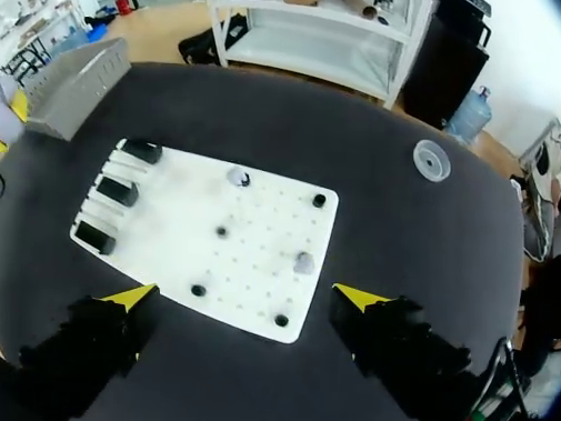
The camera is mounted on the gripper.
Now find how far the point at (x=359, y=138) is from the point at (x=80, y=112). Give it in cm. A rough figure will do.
Around 47 centimeters.

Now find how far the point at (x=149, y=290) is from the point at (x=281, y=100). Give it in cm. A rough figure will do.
Around 30 centimeters.

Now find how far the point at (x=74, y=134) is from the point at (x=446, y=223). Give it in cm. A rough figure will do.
Around 60 centimeters.

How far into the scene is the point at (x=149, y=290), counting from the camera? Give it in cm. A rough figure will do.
Estimated at 8 centimeters.

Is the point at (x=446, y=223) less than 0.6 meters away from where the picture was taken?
yes

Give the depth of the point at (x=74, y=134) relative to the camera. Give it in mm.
Somewhere near 283 millimeters.

